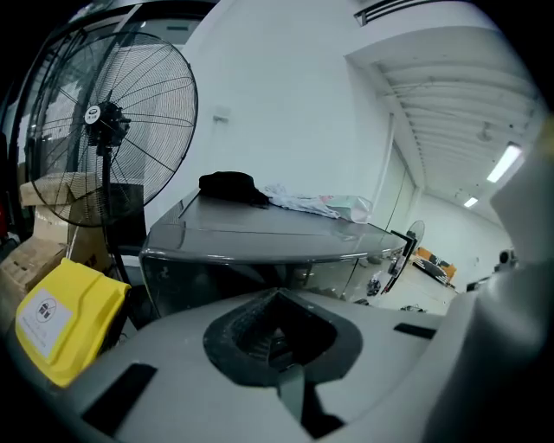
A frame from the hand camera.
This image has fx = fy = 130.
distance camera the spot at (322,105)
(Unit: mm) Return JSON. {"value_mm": 819}
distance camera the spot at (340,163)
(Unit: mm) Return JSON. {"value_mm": 1113}
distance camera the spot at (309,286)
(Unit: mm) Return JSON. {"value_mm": 126}
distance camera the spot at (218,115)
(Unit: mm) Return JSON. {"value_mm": 595}
